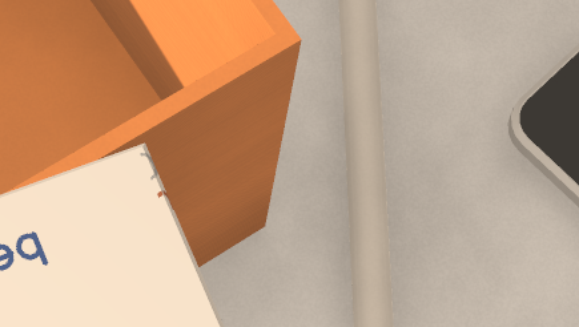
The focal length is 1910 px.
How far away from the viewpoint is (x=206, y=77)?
0.404 m

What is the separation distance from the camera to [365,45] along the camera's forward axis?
0.530 m

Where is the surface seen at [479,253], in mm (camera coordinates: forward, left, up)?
(522, -52, -25)

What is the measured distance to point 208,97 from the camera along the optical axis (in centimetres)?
40.4

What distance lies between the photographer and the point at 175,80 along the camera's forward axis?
50.3 cm

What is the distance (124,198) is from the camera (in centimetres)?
33.9

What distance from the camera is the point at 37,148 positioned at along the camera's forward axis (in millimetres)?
520

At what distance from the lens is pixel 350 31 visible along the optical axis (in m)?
0.533

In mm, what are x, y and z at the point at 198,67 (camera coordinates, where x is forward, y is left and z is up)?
(476, 22, 24)

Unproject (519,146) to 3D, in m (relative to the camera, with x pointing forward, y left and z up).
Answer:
(0.530, -0.064, 0.005)

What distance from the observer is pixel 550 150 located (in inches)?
20.70

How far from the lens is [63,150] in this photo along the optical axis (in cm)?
52.0
